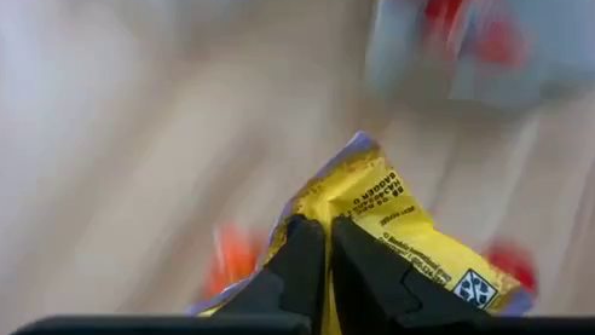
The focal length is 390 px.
Q1. Report the depth value at the spot at pixel (346, 3). [mm]
A1. 291

Q2. Report the depth value at the spot at pixel (126, 278). [mm]
A2. 226

Q3. Report the depth value at the spot at pixel (541, 97). [mm]
A3. 273

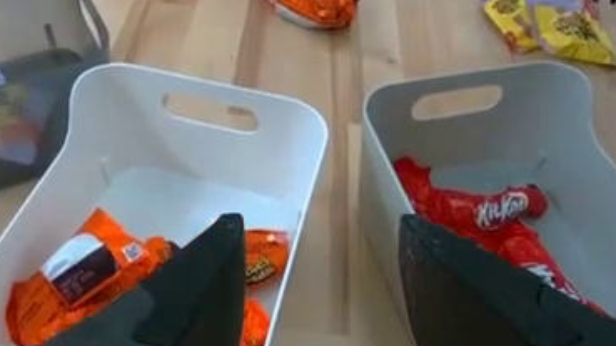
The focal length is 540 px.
Q4. Report the depth value at the spot at pixel (187, 183). [mm]
A4. 335

Q5. Report the depth value at the spot at pixel (167, 248). [mm]
A5. 290

Q6. Report the depth value at the spot at pixel (316, 233). [mm]
A6. 328

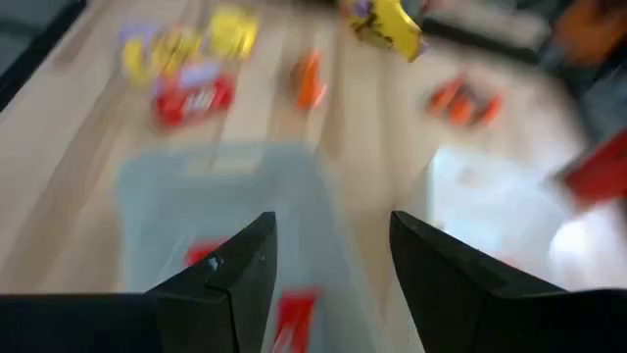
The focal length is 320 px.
Q7. Report the depth value at the spot at pixel (199, 112). [mm]
A7. 320

Q8. Report the depth value at the spot at pixel (483, 169). [mm]
A8. 287

Q9. Report the depth value at the spot at pixel (289, 41). [mm]
A9. 435

